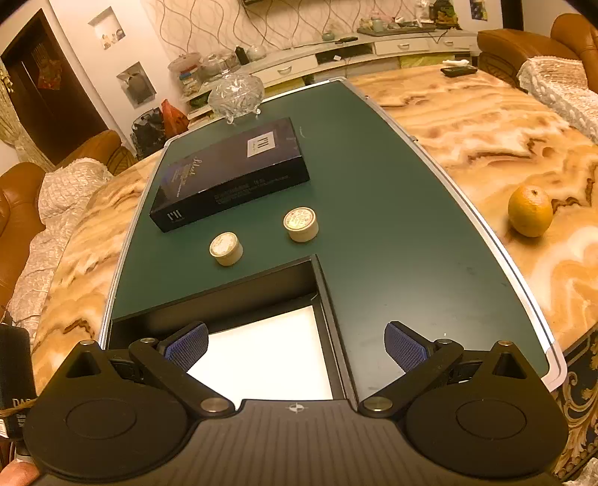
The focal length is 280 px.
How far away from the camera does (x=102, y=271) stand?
47.9 centimetres

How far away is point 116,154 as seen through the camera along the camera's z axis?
1340 millimetres

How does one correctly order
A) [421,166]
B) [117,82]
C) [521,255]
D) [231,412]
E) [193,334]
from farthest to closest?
[117,82]
[421,166]
[521,255]
[193,334]
[231,412]

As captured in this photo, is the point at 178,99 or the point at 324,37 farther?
the point at 178,99

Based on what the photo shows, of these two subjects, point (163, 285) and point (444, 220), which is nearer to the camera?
point (444, 220)

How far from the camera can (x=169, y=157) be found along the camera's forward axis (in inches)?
26.38

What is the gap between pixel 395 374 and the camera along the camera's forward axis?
0.227 meters

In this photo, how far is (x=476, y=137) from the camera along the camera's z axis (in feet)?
1.333

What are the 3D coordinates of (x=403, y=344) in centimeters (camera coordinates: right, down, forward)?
(4.4, 3.6, 10.5)

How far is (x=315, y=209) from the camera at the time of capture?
381 millimetres

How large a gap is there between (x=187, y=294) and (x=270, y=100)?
624 mm

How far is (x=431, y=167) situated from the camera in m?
0.366

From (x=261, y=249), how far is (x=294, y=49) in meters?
2.028

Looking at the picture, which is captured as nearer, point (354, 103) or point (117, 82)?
point (354, 103)

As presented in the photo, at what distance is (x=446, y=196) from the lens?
0.329 metres

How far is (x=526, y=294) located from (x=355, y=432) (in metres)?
0.287

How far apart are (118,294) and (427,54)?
7.878 ft

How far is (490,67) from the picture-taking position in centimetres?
101.2

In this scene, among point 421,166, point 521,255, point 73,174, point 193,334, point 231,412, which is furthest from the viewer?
point 73,174

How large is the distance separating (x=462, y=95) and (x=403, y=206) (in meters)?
0.466

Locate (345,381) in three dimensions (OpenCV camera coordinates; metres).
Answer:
(0.035, 0.088, 0.184)

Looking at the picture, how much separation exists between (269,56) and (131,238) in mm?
1939

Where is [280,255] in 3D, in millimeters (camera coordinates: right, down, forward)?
(-20, -2, 350)
